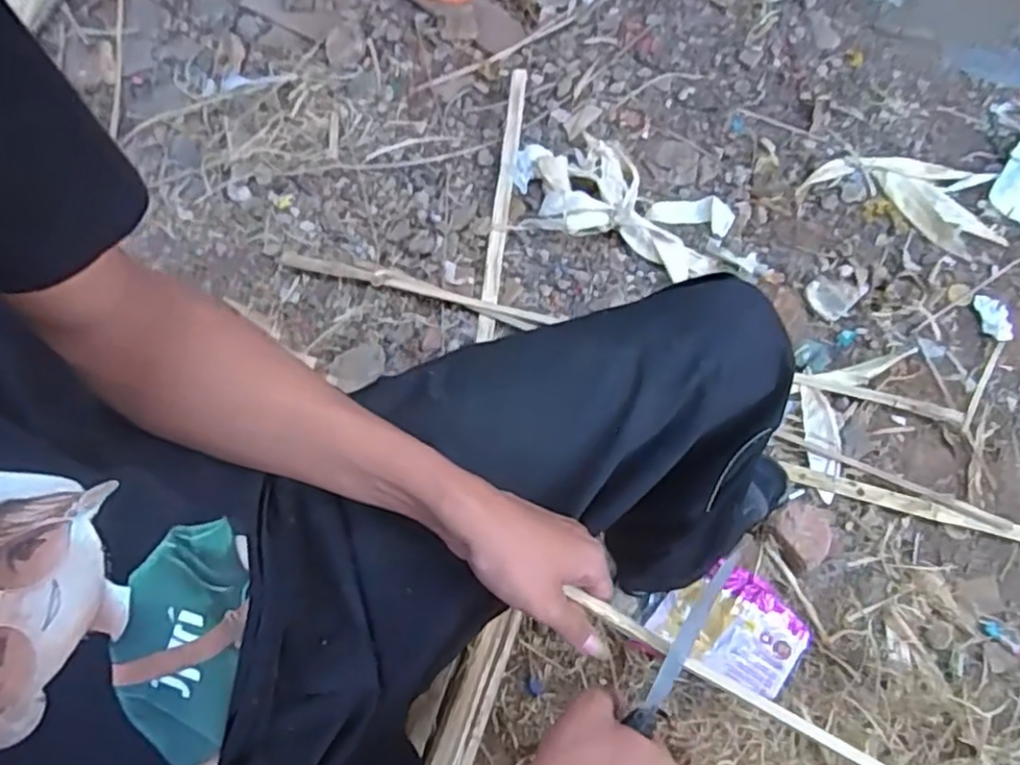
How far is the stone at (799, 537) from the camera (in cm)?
90.2
